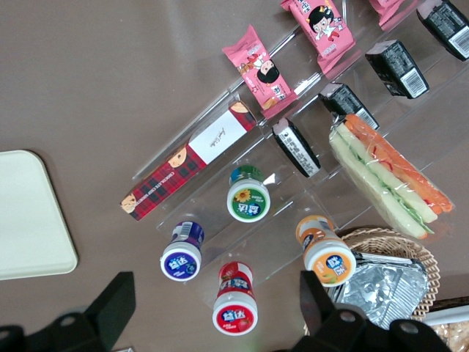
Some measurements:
Left or right: where is the sandwich seen at 407,201 relative to the jaws?
[A] left [B] right
B
Report the sandwich seen at 407,201's offset above or below the gripper's aim line in the gripper frame.
Up by 0.012 meters.
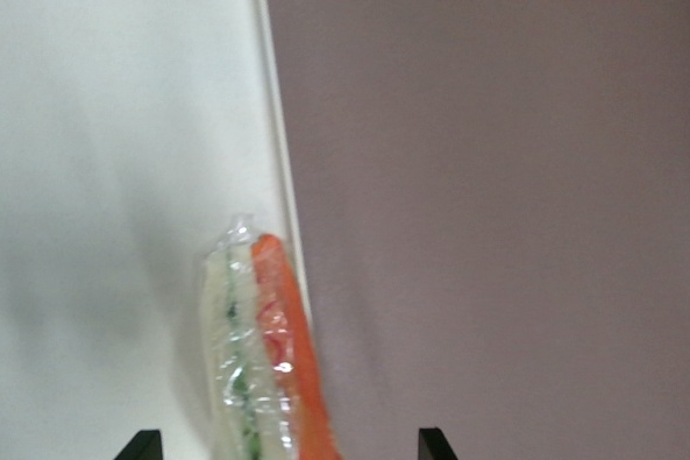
Left or right: where is the tray seen at 114,127 relative to the jaws?
[A] left [B] right
A
Report the tray seen at 114,127's offset above or below the gripper's aim line in the gripper frame.
[A] down by 0.124 meters [B] up by 0.124 meters
B
